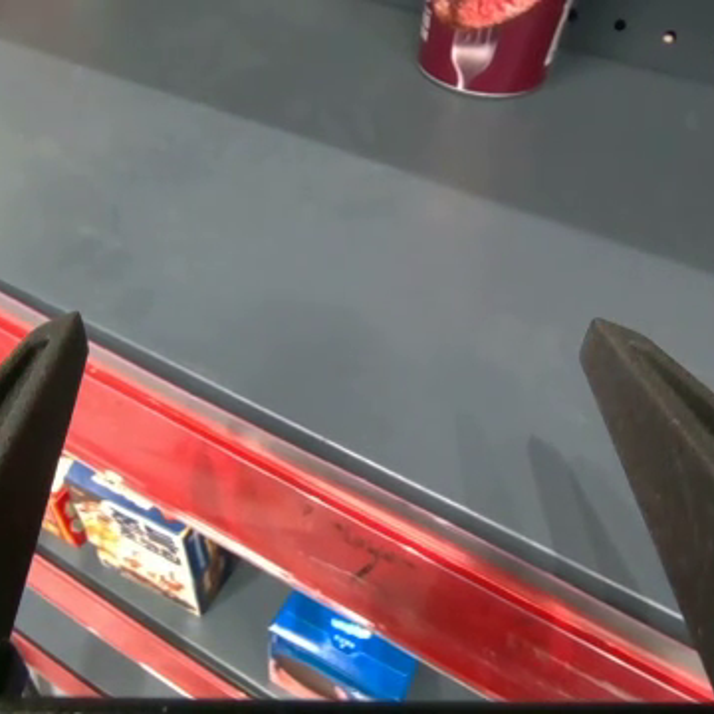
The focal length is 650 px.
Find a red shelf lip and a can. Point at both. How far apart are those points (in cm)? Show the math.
Red shelf lip: at (490, 621), depth ≈ 15.8 cm
Can: at (486, 38), depth ≈ 30.1 cm
Difference in the image plane ≈ 21.9 cm
Depth difference = 30.1 − 15.8 = 14.3 cm
Total distance = √(difference in the image plane² + depth difference²) = √(21.9² + 14.3²) = 26.2 cm
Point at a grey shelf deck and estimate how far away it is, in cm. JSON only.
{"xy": [342, 238], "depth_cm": 23.8}
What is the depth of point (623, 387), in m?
0.109
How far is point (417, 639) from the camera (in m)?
0.172
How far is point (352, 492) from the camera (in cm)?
17.0
